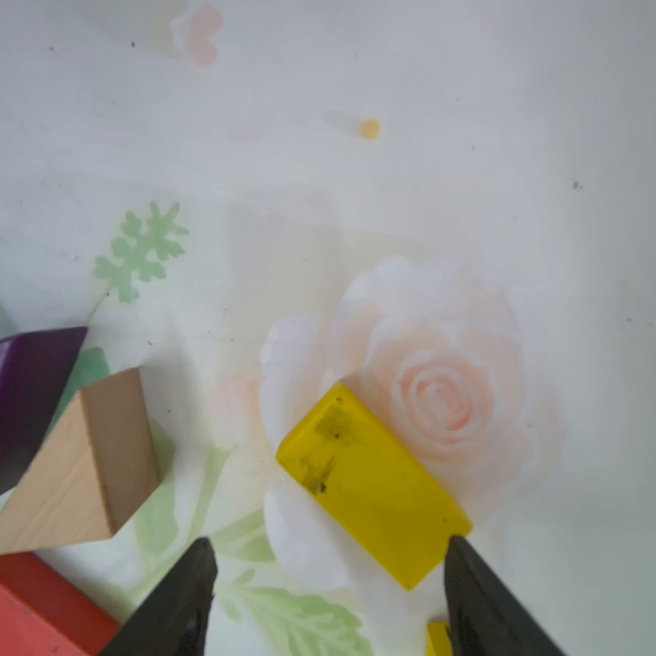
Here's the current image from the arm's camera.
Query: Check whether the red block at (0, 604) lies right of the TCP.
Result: No
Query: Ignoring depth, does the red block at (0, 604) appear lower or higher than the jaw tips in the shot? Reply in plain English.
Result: The red block at (0, 604) is lower in the shot.
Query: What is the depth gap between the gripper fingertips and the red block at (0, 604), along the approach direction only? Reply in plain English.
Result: Moving straight along its axis, the tool tip reaches the level of the red block at (0, 604) after 9mm.
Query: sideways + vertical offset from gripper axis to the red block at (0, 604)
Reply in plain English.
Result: The alignment correction needed for the red block at (0, 604) in the gripper frame is 110mm left and 39mm down.
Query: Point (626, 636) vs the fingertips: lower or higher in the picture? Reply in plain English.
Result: In the picture, point (626, 636) appears lower than the fingertips.
